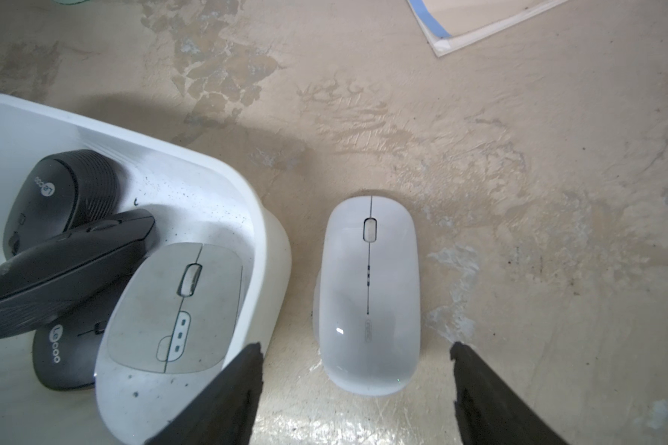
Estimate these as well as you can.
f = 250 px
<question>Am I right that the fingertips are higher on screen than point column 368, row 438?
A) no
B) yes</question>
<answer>B</answer>
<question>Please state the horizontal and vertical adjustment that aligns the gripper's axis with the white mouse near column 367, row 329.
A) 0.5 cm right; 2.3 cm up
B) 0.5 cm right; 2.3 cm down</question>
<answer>B</answer>
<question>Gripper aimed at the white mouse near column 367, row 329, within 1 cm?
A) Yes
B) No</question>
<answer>B</answer>
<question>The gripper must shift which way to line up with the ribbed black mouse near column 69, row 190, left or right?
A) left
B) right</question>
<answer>A</answer>
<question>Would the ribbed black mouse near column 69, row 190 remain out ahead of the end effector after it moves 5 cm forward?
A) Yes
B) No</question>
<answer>A</answer>
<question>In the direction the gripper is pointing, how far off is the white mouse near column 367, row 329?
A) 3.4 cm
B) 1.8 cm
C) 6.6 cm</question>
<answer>A</answer>
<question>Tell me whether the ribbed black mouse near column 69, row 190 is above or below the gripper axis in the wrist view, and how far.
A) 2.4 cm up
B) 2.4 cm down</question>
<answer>A</answer>
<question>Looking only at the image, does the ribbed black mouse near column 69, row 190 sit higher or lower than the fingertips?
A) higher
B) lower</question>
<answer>A</answer>
